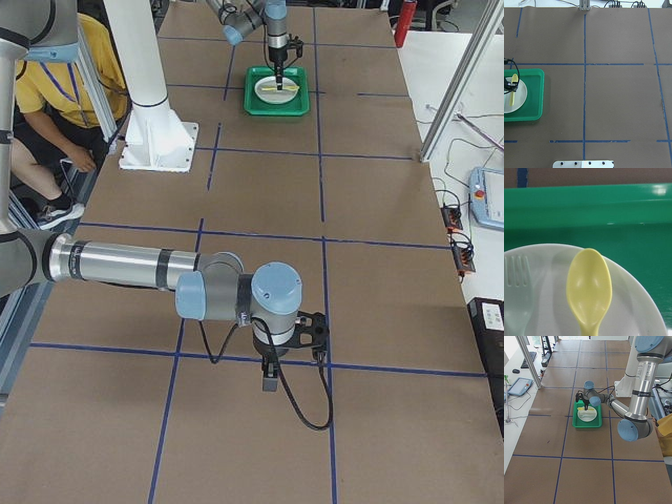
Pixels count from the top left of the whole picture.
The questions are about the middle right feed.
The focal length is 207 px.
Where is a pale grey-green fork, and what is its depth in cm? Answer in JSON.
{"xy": [516, 309], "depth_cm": 16.4}
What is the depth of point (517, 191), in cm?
15.0
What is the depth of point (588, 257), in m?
0.161
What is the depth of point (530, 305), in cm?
16.6
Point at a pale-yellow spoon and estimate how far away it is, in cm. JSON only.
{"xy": [589, 289], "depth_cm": 15.8}
